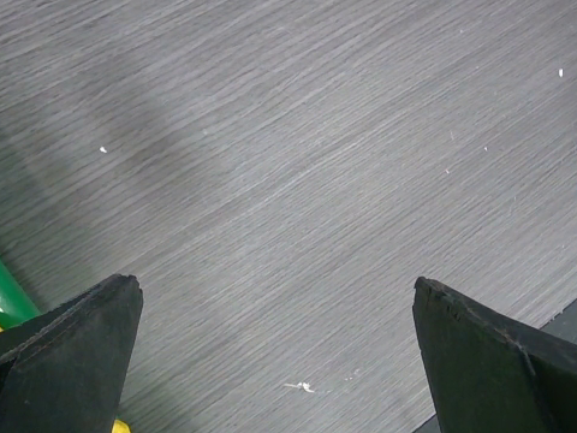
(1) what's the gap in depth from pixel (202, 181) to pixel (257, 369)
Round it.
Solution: ~4 centimeters.
